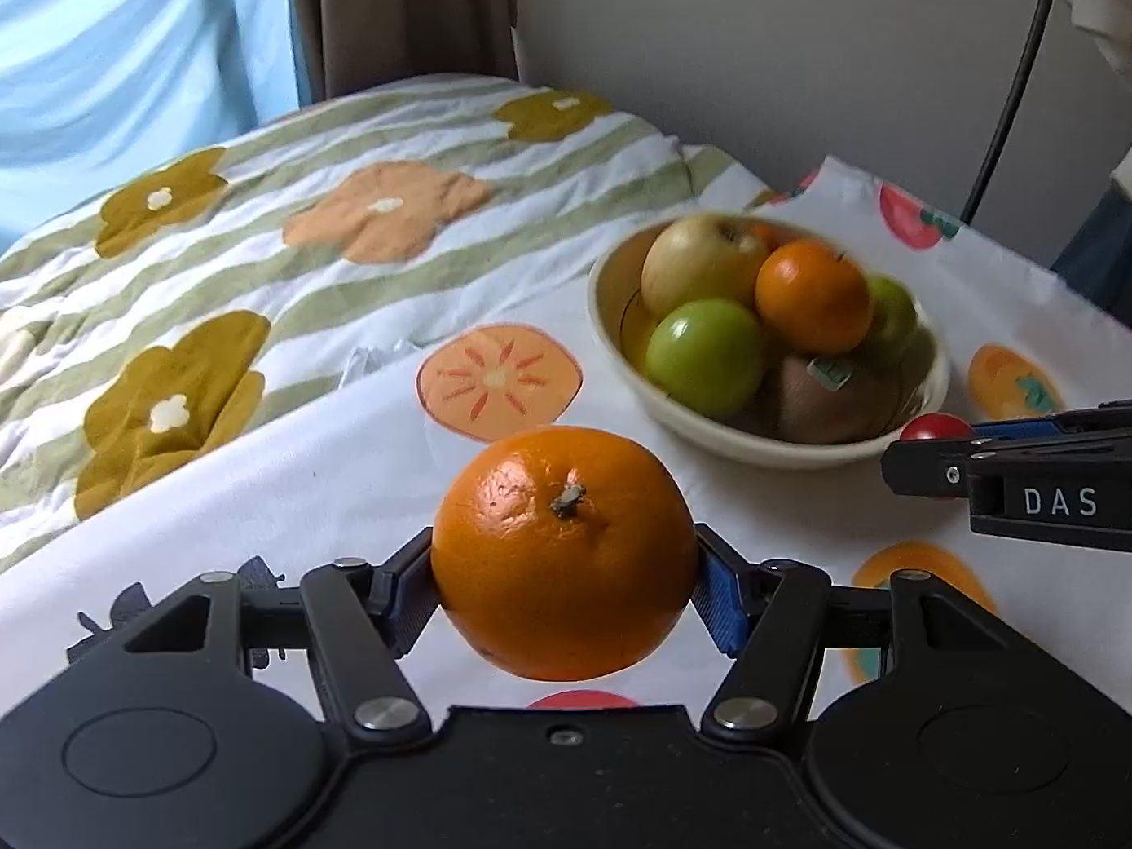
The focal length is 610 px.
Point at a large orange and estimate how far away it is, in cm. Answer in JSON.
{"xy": [566, 558], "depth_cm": 11.1}
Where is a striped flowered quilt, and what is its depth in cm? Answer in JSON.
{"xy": [217, 293], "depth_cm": 66.3}
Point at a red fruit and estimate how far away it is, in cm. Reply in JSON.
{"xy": [932, 426], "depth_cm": 18.3}
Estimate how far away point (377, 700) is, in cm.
6.4
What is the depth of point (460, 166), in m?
0.88
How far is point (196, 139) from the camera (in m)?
1.17
